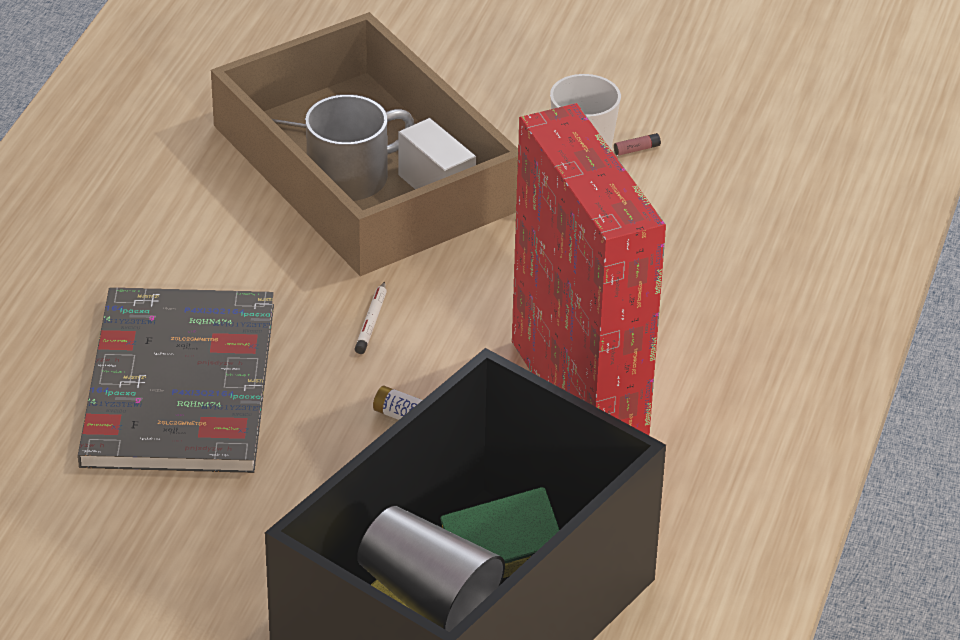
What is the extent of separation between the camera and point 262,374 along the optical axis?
274.3 cm

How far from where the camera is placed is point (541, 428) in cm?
254.3

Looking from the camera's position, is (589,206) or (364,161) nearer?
(589,206)

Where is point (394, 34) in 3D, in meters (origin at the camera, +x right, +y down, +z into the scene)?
(-0.097, -0.323, 3.201)

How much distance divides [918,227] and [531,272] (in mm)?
486

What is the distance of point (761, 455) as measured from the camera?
2.69 meters

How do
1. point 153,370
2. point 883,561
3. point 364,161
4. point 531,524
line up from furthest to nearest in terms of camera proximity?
point 883,561 > point 364,161 > point 153,370 > point 531,524

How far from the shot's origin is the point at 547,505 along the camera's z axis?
97.12 inches

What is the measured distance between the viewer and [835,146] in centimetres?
306.0

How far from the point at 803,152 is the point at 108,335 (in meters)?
0.79

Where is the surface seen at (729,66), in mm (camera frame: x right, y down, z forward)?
(280, -284, 3167)

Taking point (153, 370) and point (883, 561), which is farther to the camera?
point (883, 561)

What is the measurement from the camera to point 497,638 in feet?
7.70

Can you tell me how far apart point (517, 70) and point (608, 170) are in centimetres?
60.9

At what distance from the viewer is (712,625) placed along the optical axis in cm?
252.9

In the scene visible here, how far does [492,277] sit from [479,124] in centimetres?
17.7

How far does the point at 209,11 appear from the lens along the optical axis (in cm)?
322.9
